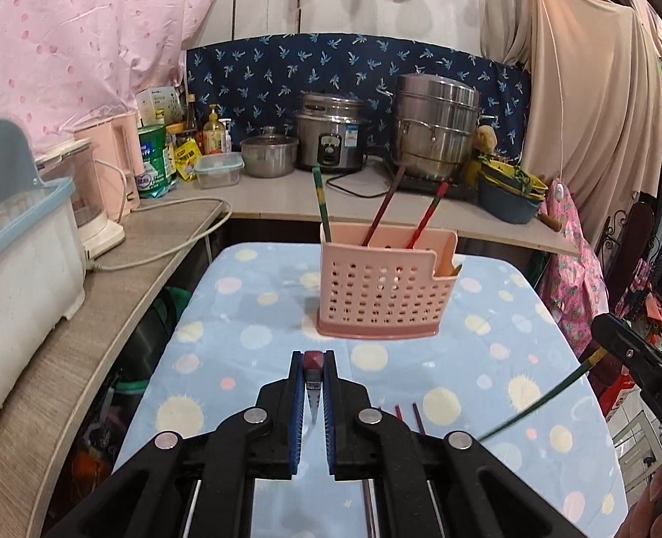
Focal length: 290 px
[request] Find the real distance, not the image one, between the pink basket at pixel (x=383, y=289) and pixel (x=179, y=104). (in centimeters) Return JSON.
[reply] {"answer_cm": 116.5}
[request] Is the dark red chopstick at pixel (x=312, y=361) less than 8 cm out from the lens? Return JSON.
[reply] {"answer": false}
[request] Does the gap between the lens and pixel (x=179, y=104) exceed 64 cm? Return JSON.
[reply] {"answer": true}
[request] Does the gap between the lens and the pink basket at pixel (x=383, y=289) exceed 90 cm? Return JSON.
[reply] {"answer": false}
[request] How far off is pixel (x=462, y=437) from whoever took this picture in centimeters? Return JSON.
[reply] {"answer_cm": 6.1}
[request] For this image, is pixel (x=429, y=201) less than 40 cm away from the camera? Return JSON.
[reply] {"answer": false}
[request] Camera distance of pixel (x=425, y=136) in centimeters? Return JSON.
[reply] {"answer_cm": 74.3}
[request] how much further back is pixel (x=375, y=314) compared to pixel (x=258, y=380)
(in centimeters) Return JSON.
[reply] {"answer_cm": 5.1}
